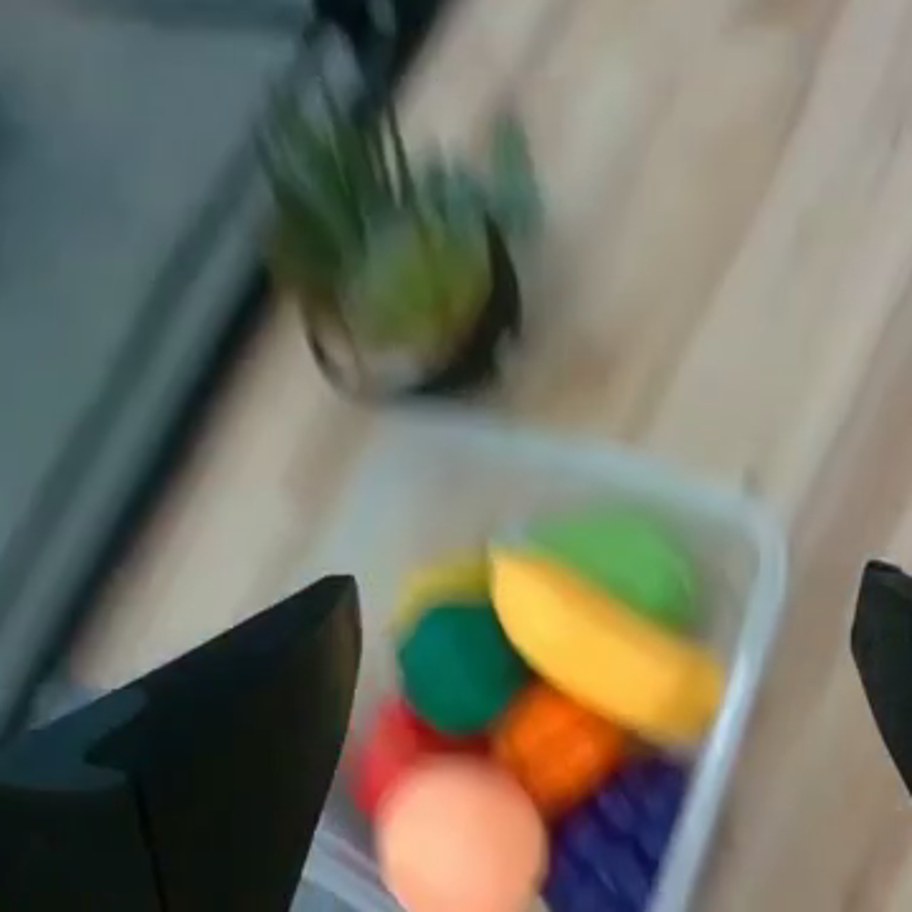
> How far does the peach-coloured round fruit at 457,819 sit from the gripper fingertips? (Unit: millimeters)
173 mm
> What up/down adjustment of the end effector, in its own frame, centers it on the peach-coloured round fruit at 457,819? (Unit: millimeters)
134 mm down
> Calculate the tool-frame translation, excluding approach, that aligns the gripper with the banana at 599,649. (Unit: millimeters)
13 mm right / 88 mm down
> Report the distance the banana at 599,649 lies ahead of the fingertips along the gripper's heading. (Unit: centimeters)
12.7 cm
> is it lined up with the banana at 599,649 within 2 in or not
no
